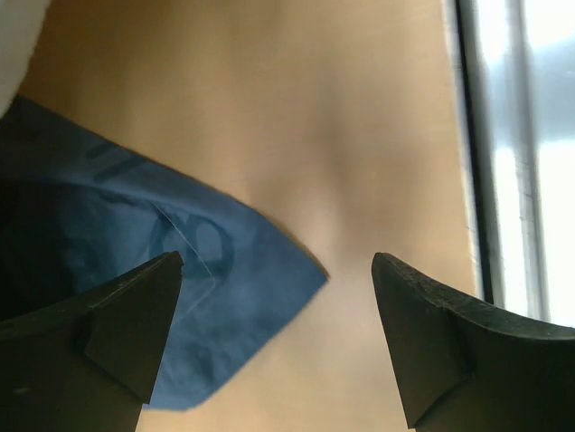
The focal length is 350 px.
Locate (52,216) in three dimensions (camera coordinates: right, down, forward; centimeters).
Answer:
(-17.6, 0.0, 26.4)

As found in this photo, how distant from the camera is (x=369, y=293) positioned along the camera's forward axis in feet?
0.65

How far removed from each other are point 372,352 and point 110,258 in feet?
0.63

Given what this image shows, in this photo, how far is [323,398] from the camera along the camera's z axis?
220mm

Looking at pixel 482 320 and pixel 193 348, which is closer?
pixel 482 320

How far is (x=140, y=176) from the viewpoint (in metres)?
0.23

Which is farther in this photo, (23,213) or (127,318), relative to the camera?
(23,213)

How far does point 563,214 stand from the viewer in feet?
0.53

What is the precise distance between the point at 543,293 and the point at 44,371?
0.656 ft

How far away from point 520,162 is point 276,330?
0.527ft

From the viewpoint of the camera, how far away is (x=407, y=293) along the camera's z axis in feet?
0.35

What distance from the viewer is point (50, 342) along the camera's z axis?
0.226 ft

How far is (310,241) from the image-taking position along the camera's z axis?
20.2cm

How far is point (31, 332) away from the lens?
68 millimetres

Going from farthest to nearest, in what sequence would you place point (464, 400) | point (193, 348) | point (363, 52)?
point (193, 348) → point (363, 52) → point (464, 400)

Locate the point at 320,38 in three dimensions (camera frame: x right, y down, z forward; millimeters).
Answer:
(17, -90, 180)

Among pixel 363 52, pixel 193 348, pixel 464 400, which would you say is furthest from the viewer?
pixel 193 348

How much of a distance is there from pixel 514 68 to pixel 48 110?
28.3 centimetres

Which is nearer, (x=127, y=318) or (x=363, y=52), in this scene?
(x=127, y=318)

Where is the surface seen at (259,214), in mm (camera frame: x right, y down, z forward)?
(-17, -1, 209)

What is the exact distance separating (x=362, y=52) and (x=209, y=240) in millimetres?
138

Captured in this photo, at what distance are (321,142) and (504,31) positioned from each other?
0.10 metres

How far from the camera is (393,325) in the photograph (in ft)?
0.40
